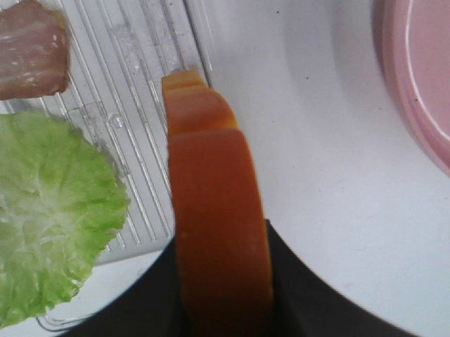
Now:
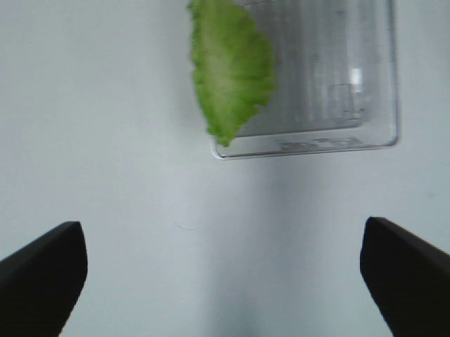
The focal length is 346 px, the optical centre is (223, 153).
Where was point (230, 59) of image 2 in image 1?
[55, 189]
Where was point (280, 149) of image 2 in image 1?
hidden
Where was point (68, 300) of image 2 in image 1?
on the gripper
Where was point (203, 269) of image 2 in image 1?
out of view
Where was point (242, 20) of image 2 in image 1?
[60, 137]
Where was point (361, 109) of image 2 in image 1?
hidden
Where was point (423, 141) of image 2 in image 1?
[326, 230]
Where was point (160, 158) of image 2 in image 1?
hidden
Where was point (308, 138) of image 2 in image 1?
hidden
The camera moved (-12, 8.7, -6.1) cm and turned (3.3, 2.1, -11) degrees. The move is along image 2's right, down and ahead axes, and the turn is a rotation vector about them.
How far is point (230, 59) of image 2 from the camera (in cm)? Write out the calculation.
Match in image 1: (55, 189)
Lens distortion: small
With the camera's turn undone = (55, 189) rotated by (-3.3, -2.1, 11) degrees = (32, 175)
Parallax in x = 32 − 230 = -198 px
Pixels from centre = 32 − 223 = -191 px
Depth = (focal length × move right − pixels from centre × move ahead) / parallax = (346 × (-12) − (-191) × (-6.1)) / (-198) = (-4152 − 1165.1) / (-198) = -5317.1 / (-198) = 26.9 cm
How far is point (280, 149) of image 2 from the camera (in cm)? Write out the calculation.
Match in image 1: hidden, so can't triangulate
Depth ≈ 30.0 cm
